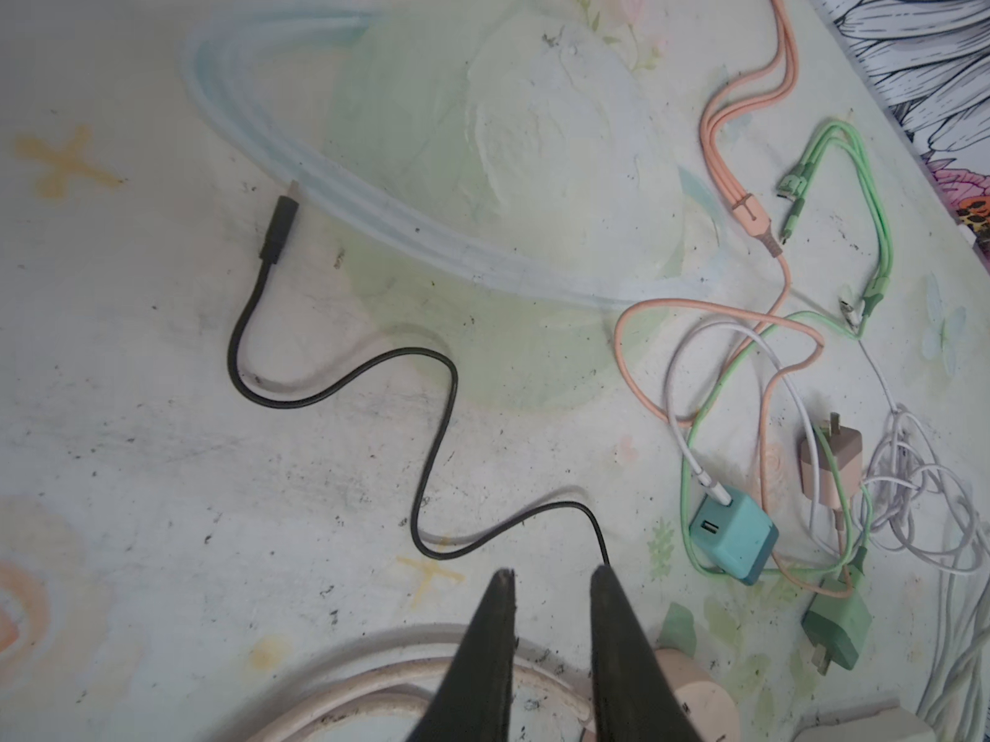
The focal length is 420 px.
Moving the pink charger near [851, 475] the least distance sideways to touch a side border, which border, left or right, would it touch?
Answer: Right.
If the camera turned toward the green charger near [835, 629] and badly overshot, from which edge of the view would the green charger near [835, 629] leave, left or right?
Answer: Left.
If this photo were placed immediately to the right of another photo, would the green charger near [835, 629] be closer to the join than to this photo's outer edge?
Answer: No.
